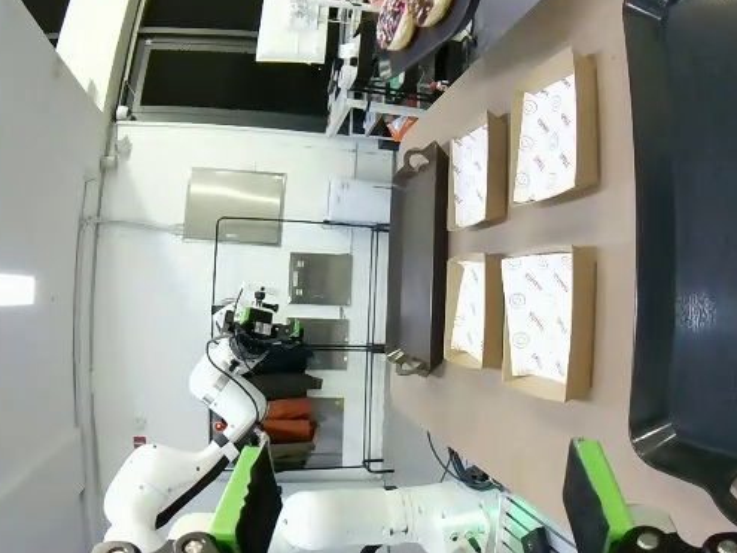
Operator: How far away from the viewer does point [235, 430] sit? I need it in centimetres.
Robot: Its depth is about 103.5 cm.
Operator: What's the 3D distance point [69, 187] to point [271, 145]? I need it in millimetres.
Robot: They're about 1661 mm apart.
